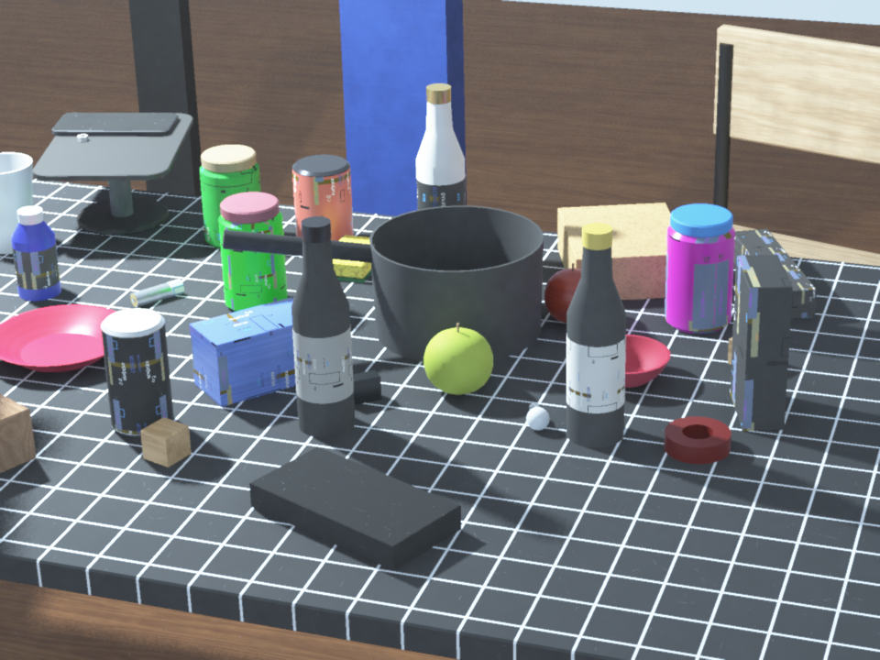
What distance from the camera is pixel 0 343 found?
2.193 m

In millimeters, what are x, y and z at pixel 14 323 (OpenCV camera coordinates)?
(-498, -8, 2233)

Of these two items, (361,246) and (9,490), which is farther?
(361,246)

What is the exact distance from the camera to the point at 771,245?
7.707 ft

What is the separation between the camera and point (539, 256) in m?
2.163

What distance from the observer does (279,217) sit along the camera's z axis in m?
2.260

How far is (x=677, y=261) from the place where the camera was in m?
2.177

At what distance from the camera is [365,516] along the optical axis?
1.798m

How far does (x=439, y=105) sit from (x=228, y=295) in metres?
0.343

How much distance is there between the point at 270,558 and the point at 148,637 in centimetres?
154.7

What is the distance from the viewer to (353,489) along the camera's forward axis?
1.846 meters

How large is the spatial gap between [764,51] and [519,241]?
1386 millimetres

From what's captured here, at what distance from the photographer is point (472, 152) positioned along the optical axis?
543.9cm

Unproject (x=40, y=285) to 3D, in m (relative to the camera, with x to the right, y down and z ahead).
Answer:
(-0.488, -0.054, 2.333)

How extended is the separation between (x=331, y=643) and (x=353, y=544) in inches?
58.62

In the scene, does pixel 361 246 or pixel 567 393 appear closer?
pixel 567 393

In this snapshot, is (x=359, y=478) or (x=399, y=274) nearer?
(x=359, y=478)
